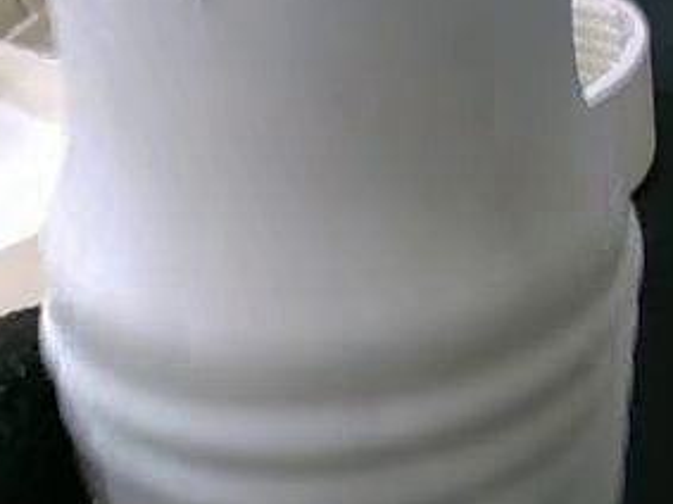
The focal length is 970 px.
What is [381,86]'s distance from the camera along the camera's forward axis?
0.06 m

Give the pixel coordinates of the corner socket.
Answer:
(609,60)

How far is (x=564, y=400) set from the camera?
0.248 ft

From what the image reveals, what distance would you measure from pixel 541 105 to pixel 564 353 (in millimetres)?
20

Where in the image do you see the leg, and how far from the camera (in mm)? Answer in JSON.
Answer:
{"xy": [343, 438], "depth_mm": 66}

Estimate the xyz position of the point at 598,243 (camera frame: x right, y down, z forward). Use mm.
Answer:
(19, -1, 68)

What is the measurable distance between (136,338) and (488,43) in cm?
3.2

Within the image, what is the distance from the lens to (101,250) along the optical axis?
71 millimetres

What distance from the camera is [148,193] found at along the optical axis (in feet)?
0.22

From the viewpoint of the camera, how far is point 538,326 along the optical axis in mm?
69

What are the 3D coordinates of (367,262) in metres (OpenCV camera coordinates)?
(0.002, 0.001, 0.063)

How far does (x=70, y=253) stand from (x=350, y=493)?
2.8 centimetres

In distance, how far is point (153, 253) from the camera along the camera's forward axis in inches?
2.67

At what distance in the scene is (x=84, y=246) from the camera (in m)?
0.07

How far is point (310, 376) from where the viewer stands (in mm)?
65
